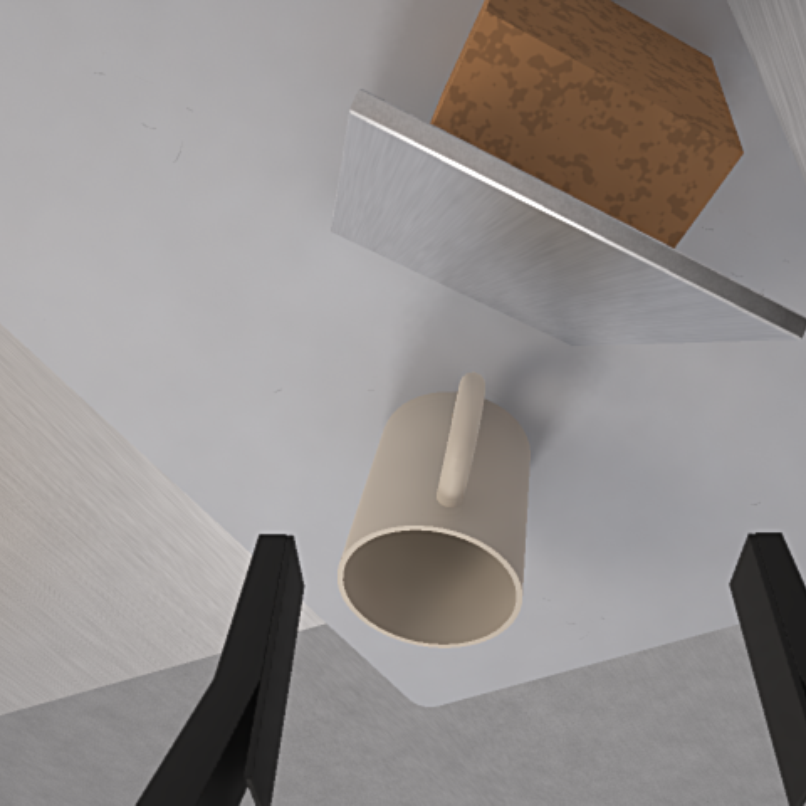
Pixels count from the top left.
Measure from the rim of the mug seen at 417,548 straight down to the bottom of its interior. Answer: ~3.0 in
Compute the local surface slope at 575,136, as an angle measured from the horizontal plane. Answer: ~0°
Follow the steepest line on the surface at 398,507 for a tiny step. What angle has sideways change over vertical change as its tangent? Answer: ~1°
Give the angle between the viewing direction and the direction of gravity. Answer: ~40°
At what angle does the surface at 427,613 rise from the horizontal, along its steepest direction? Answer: ~89°
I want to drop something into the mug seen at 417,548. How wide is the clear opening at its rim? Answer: ~2.6 in
